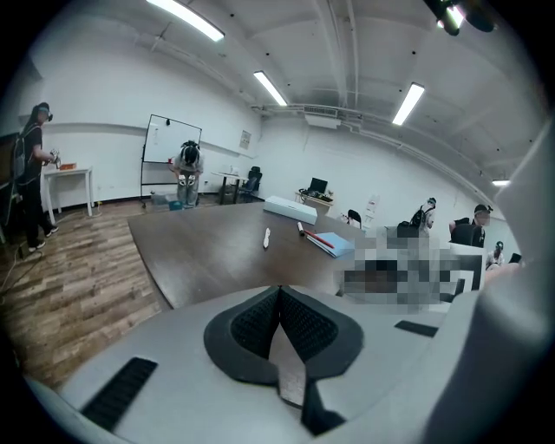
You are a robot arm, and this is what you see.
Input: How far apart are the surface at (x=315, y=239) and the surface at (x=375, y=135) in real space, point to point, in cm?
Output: 387.3 cm
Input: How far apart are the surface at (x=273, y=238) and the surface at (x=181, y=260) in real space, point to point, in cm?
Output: 29.1 cm
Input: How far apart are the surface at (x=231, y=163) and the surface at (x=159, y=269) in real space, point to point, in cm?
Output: 434.4 cm
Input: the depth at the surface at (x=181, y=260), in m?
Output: 0.232 m
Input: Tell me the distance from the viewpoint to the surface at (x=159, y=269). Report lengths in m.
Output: 0.190 m
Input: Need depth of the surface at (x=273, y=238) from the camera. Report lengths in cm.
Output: 45.6 cm
